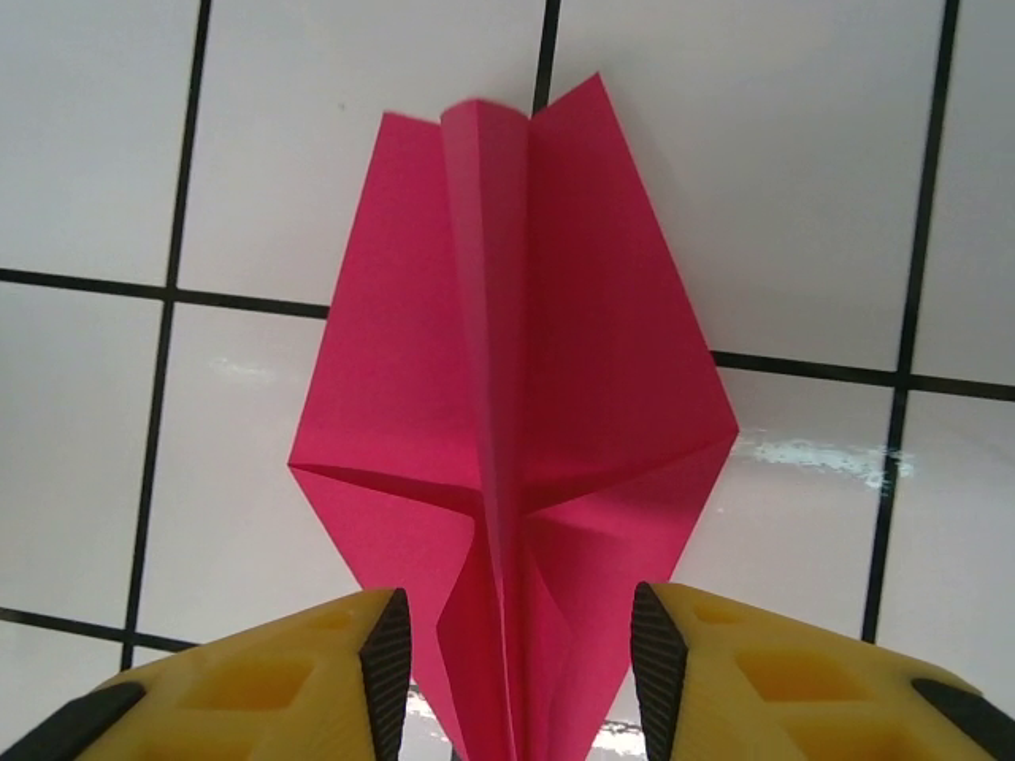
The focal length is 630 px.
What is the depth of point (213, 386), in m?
0.178
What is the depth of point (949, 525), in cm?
15.6
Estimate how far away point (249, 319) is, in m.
0.176
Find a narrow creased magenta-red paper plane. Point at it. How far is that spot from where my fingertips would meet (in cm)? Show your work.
Where the fingertips would meet: pixel (520, 618), depth: about 9.3 cm
Narrow creased magenta-red paper plane: pixel (516, 435), depth: about 15.7 cm
Forward = object depth - fingertip depth = 15.7 - 9.3 = 6.4 cm
Right of the fingertips: about 0.0 cm
Down from the fingertips: about -2.2 cm
Total distance = sqrt(forward^2 + right^2 + down^2) = sqrt(6.4^2 + 0.0^2 + (-2.2)^2) = 6.8 cm
